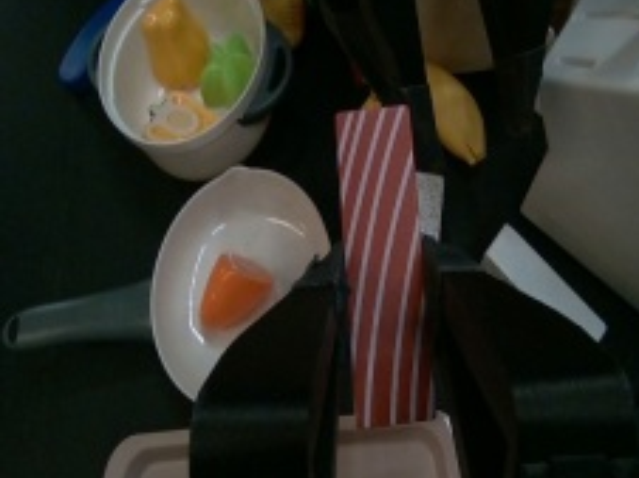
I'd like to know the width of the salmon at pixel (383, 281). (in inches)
0.9
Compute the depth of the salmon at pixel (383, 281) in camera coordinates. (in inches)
4.9
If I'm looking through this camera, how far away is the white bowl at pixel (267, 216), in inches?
11.8
